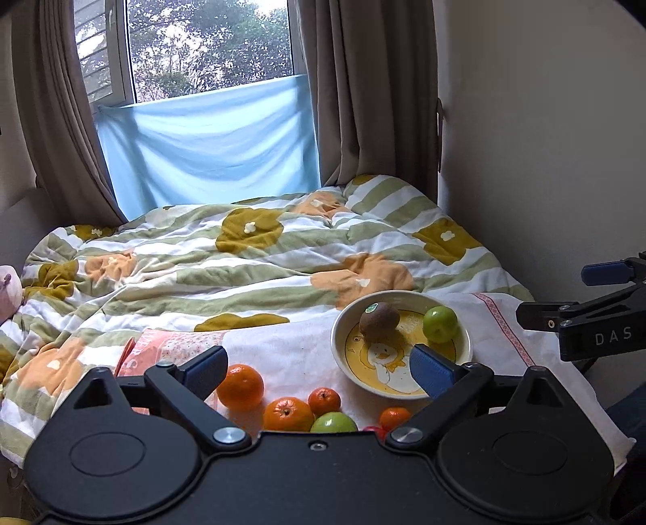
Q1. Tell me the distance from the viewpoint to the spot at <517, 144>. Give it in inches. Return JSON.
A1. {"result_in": 32.5}

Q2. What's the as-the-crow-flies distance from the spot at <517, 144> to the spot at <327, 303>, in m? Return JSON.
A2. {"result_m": 0.884}

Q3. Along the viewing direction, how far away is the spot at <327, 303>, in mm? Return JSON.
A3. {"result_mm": 777}

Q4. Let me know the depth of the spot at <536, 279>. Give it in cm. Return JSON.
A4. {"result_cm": 87.8}

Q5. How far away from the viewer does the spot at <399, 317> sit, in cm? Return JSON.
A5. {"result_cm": 43.3}

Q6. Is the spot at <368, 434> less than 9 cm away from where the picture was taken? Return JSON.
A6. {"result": true}

